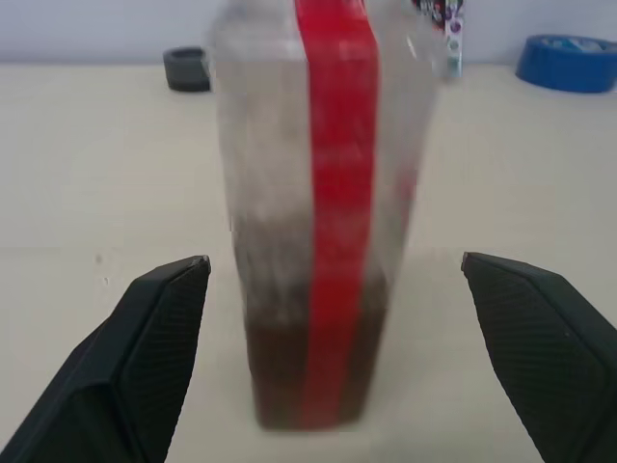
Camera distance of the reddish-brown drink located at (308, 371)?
Around 116 mm.
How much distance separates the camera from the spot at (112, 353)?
Around 60 mm.
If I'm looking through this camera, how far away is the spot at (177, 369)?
Around 76 mm.
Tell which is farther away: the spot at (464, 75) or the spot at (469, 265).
The spot at (464, 75).
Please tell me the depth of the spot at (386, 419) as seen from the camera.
Around 132 mm.
